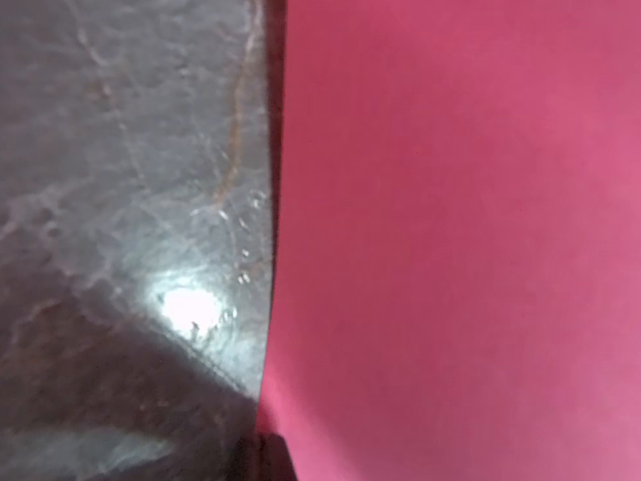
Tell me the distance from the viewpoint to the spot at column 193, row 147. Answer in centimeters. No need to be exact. Around 7 cm.
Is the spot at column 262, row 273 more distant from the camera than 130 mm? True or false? False
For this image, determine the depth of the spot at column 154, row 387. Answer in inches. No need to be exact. Roughly 3 in.
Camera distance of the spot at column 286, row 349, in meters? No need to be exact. I'd estimate 0.09 m.
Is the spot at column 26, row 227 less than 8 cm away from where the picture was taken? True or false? True
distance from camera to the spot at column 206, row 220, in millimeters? 73 mm.
